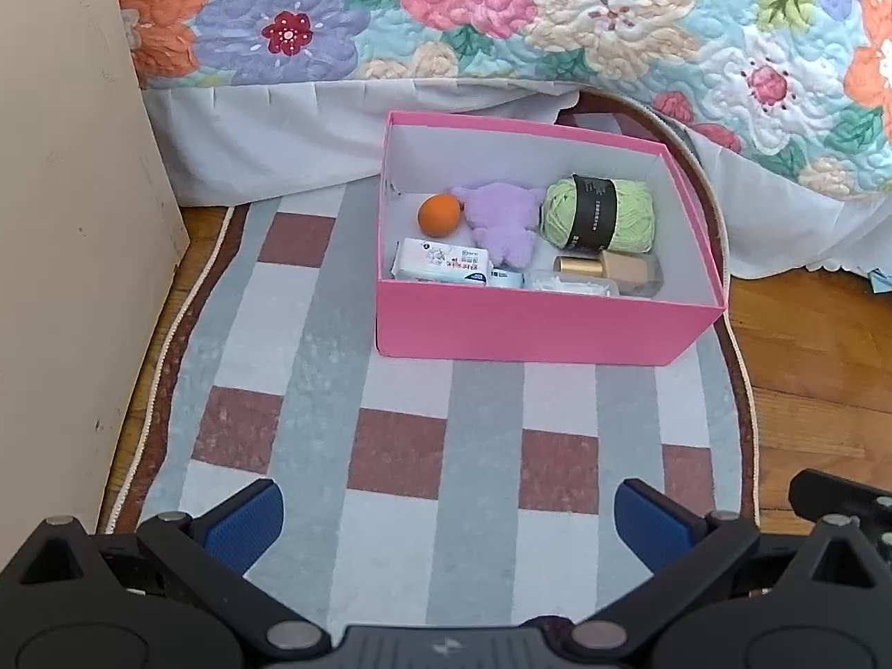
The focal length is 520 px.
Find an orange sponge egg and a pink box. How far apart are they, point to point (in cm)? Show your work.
Orange sponge egg: at (440, 214), depth: about 48.7 cm
Pink box: at (432, 152), depth: about 48.2 cm
Offset in the image plane: about 6.5 cm
Depth offset = 48.7 - 48.2 = 0.5 cm
Straight-line distance = sqrt(offset in the image plane^2 + depth offset^2) = sqrt(6.5^2 + 0.5^2) = 6.5 cm
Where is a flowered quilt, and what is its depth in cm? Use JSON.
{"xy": [838, 60], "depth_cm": 29.0}
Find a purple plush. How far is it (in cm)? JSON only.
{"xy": [502, 211], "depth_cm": 49.0}
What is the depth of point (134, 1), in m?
0.293
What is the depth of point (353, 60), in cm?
43.9
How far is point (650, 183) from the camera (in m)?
0.491
